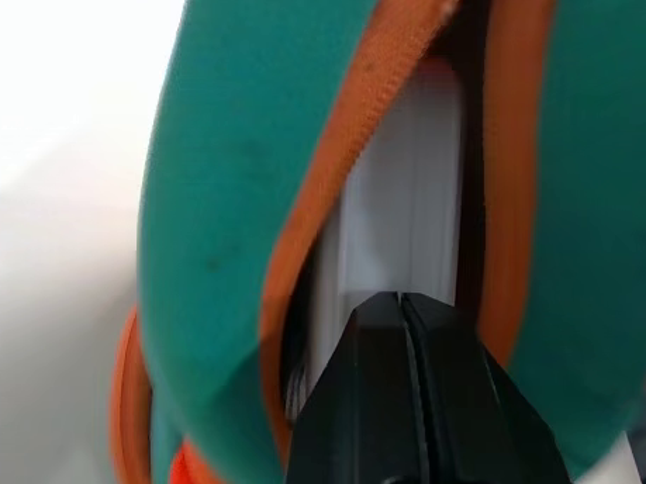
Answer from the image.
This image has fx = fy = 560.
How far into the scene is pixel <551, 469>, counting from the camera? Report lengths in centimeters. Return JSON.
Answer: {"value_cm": 5.9}
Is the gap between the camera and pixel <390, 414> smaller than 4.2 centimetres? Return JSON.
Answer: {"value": false}
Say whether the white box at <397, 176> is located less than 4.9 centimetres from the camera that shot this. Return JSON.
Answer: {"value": false}
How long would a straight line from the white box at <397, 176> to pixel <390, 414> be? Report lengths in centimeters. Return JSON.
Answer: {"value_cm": 4.7}
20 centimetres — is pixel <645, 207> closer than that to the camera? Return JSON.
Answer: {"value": true}
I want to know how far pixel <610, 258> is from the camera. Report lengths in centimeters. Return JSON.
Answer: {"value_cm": 9.0}
